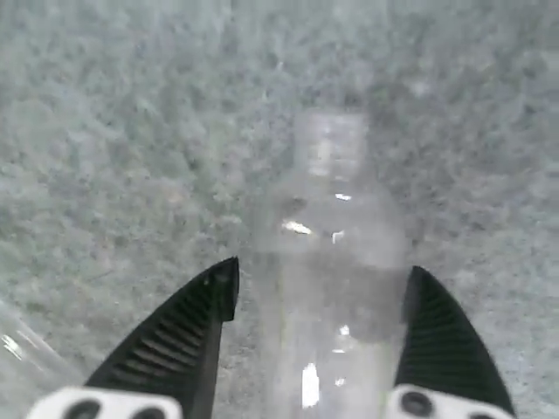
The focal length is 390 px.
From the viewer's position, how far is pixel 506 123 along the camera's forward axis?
0.404 ft

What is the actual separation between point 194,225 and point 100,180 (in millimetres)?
33

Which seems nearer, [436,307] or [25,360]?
[436,307]

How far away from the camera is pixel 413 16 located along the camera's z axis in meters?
0.112

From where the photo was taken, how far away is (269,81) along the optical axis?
11.8 cm

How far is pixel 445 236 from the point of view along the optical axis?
13.8 centimetres

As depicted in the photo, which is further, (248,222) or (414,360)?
(248,222)

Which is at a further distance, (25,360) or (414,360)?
(25,360)

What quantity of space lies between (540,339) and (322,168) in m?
0.112

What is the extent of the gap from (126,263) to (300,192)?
0.221 feet

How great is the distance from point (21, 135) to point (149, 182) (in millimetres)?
41

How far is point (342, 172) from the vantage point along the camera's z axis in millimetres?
127

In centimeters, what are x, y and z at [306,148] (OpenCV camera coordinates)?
(0.6, -2.0, 12.5)

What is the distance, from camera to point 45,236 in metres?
0.136

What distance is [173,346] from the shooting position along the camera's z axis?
94 mm

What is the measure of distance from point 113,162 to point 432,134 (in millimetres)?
102

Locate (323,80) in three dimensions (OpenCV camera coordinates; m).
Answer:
(0.011, -0.039, 0.118)

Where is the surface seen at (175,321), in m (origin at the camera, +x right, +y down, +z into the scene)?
(-0.029, 0.029, 0.102)

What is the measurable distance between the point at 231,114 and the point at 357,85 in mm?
39

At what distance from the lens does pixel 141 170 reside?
0.127 metres

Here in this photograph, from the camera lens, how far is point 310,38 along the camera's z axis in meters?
0.113
